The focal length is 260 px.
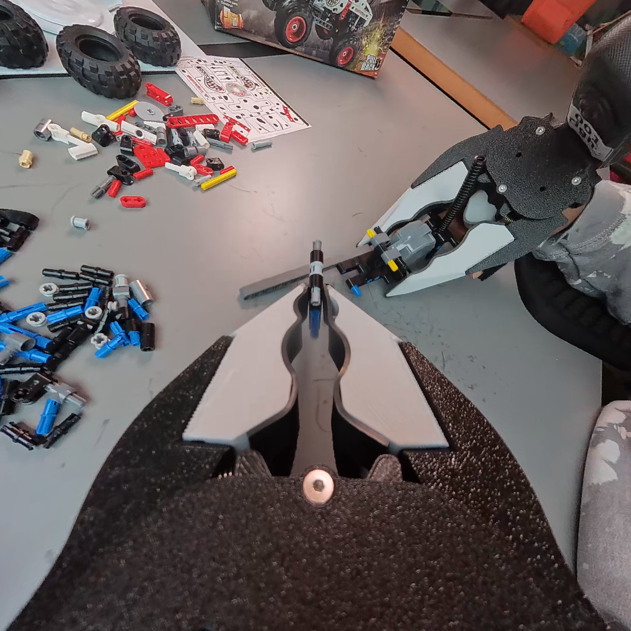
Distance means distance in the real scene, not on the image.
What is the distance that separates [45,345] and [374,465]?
0.175 meters

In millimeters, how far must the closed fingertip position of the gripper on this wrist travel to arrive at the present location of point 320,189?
173

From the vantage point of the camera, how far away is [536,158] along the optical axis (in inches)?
7.49

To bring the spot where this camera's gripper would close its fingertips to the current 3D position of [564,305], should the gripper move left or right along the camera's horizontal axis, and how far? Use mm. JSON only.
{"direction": "right", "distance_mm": 283}

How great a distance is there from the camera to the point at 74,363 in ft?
0.470

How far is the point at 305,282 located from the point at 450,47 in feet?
2.505

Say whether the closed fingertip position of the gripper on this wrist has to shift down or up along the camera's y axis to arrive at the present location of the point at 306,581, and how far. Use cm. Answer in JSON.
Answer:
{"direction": "down", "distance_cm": 5.5}

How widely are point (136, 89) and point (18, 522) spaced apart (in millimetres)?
321

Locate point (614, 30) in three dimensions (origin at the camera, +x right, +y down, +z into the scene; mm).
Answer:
(131, -125, 116)

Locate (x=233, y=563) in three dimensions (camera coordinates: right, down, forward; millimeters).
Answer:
(-13, 39, 42)

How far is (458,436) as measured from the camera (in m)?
0.065

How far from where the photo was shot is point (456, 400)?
2.92 inches

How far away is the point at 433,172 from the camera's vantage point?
0.706 feet

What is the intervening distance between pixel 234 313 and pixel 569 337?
0.362 m

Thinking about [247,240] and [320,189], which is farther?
[320,189]

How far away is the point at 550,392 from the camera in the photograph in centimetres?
25.8

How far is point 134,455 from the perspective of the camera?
60 millimetres

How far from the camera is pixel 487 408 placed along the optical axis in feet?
0.735

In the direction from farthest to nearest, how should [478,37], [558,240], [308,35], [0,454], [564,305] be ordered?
1. [478,37]
2. [308,35]
3. [564,305]
4. [558,240]
5. [0,454]

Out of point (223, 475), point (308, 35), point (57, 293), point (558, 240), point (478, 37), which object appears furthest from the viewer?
point (478, 37)

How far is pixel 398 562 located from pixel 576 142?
27.0 cm

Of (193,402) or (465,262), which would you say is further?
(465,262)

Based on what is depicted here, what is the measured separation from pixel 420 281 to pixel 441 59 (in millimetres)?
596

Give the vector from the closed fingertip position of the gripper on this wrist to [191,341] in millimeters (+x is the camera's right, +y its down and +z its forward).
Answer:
(-79, 31, 16)

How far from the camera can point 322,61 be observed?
0.410 metres

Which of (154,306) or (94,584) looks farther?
(154,306)

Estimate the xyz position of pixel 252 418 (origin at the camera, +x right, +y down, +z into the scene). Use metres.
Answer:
(-0.016, 0.027, 0.068)
